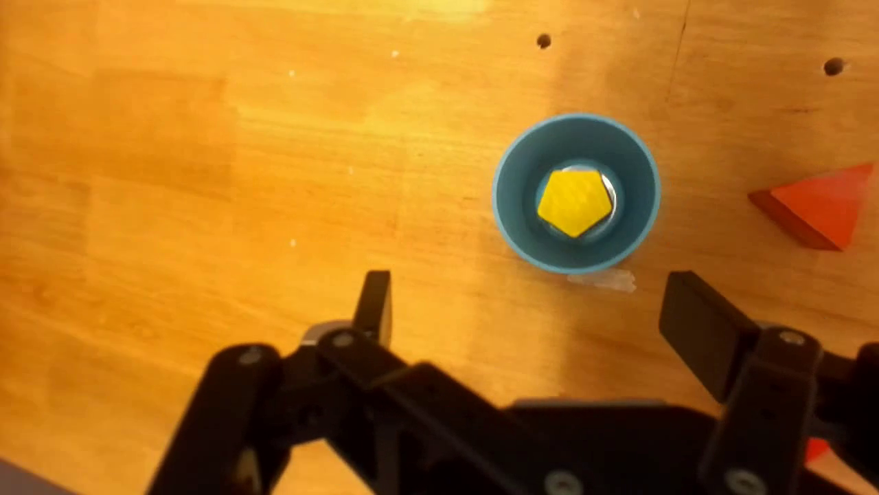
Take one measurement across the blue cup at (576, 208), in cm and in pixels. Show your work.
Real span ≈ 7.6 cm
Opposite edges: (576, 113), (576, 273)
Span in the image = 273 − 113 = 160 px
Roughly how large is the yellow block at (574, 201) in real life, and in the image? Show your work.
Real span ≈ 3.9 cm
Opposite edges: (558, 229), (595, 170)
Span in the image = √((595 − 558)² + (229 − 170)²) = 70 px
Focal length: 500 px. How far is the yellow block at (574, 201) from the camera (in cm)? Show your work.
Distance = focal length × real span ÷ span in the image = 500 × 3.9 ÷ 70 = 27.9 cm
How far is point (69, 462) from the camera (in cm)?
46.1
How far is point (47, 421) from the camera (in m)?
0.472
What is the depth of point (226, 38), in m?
0.403
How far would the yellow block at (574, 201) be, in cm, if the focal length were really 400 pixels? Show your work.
Distance = focal length × real span ÷ span in the image = 400 × 3.9 ÷ 70 = 22.3 cm
